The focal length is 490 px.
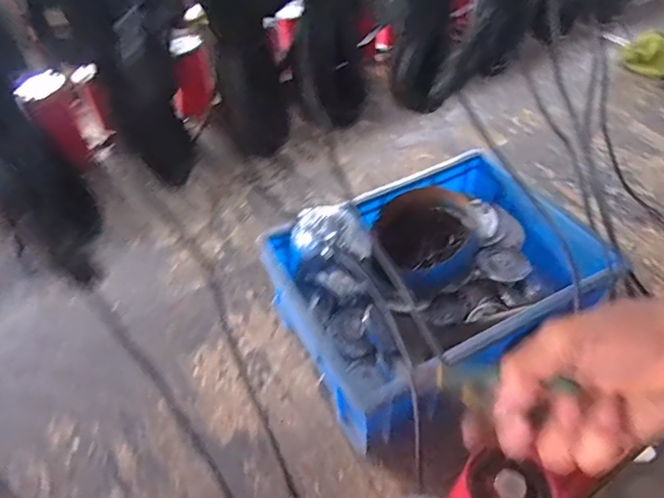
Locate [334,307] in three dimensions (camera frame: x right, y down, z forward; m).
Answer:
(0.003, 0.081, 0.692)

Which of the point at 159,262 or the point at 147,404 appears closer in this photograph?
the point at 147,404

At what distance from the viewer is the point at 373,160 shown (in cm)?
102.3

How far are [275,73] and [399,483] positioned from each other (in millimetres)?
483

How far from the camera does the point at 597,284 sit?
1.939 ft

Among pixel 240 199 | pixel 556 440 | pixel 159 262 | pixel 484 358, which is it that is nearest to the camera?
pixel 556 440

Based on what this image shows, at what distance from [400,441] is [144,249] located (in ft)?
1.81

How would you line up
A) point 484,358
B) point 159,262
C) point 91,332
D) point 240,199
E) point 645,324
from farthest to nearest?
point 240,199
point 159,262
point 91,332
point 484,358
point 645,324

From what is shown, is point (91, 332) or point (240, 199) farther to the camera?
point (240, 199)

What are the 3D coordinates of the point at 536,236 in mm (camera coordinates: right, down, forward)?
(311, -19, 749)

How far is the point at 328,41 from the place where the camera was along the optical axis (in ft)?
1.56

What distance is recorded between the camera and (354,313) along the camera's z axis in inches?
27.26

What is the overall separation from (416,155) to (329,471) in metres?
0.65

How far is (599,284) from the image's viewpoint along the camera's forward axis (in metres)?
0.59

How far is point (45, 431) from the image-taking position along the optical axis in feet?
2.15

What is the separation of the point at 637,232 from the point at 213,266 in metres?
0.75

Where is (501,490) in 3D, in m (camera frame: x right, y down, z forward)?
(0.148, 0.210, 0.429)

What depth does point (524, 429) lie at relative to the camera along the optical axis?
1.034 ft

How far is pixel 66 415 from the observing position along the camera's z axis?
2.210ft

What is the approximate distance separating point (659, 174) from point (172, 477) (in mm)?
1044

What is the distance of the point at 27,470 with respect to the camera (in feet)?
2.02

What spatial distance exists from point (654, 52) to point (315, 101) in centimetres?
120.0
